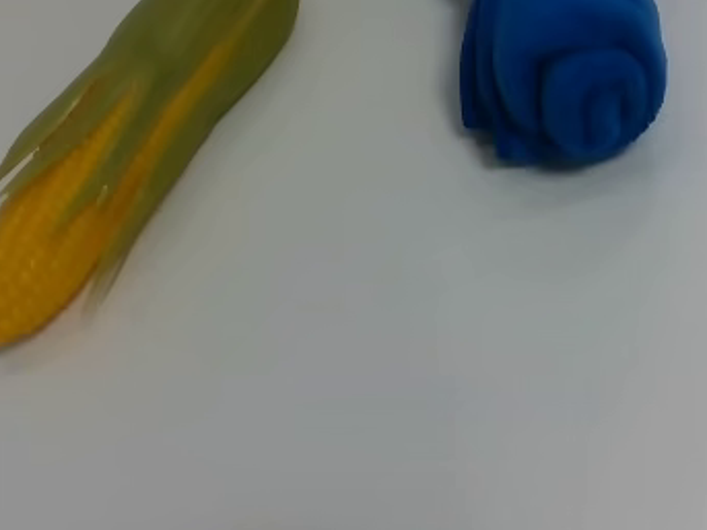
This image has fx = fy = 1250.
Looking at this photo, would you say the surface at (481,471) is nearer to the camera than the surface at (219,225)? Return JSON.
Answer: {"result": true}
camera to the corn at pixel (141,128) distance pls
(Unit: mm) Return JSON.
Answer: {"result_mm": 411}
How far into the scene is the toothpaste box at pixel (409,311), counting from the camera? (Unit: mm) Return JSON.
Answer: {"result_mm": null}
